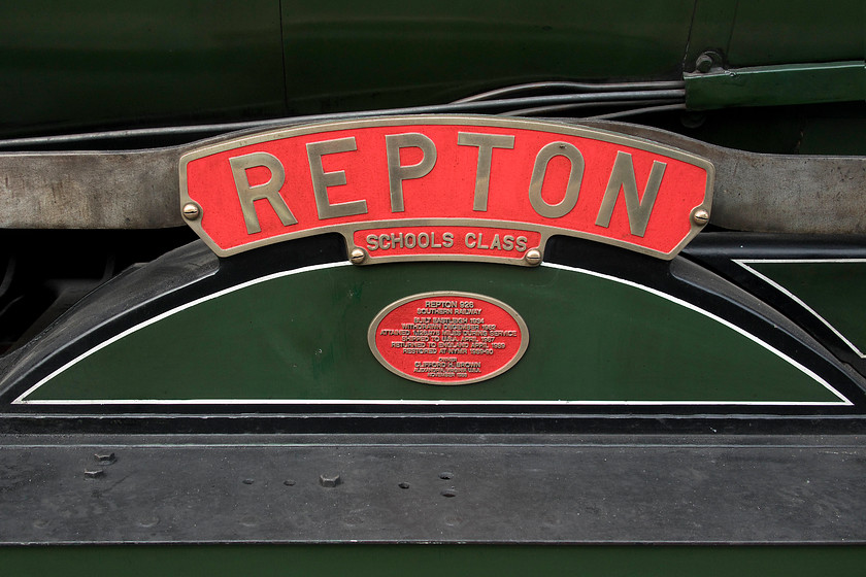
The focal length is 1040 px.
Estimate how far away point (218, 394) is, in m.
1.731
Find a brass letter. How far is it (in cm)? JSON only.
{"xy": [630, 194], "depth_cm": 162.4}
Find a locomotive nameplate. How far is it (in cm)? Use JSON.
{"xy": [443, 187], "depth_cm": 162.6}
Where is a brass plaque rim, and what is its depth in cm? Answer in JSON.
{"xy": [437, 295], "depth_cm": 169.6}
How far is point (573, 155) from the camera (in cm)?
160.5
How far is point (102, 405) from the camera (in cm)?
172.7
